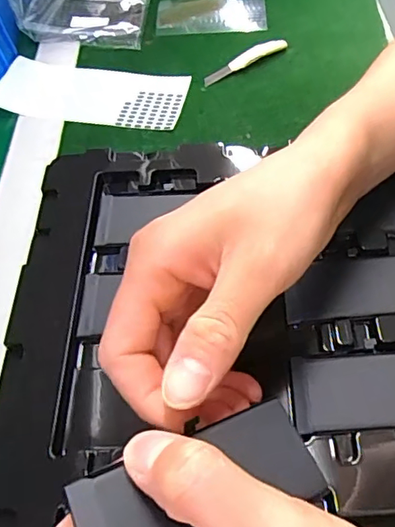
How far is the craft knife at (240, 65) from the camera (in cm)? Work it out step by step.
Opposite edges: (204, 80), (285, 40)
True size parallel to the image plane ≈ 8.2 cm
Size in the image = √((285 - 204)² + (80 - 40)²) = 90 px
Focal length ≈ 510 px
Depth = focal length · true size / size in the image = 510 · 8.2 / 90 = 46.5 cm
